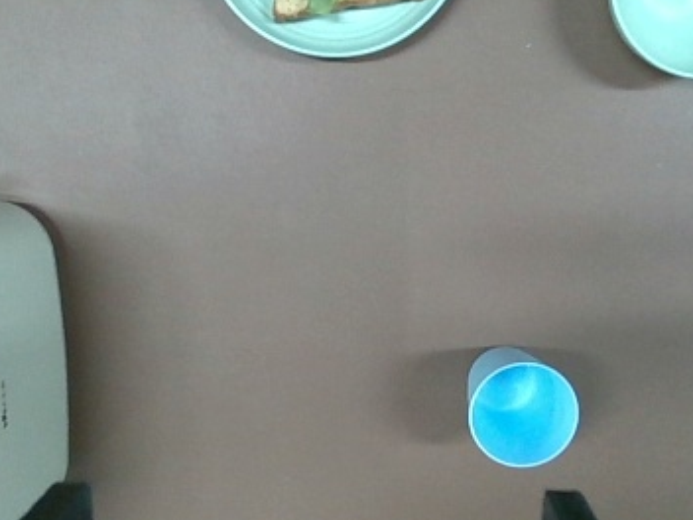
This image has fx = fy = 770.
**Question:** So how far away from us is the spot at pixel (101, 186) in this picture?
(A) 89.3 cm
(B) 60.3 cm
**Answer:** (B) 60.3 cm

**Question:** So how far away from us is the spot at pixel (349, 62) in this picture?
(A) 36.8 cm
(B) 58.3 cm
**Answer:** (B) 58.3 cm

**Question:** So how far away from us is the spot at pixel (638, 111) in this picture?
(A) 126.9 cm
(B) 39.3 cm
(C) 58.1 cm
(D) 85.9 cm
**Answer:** (C) 58.1 cm

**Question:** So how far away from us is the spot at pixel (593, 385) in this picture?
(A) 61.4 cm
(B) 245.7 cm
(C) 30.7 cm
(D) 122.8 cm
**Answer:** (A) 61.4 cm

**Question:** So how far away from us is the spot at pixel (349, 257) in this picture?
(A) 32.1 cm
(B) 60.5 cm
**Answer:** (B) 60.5 cm

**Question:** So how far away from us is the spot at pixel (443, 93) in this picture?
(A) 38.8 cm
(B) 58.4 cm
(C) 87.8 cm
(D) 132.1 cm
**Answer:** (B) 58.4 cm

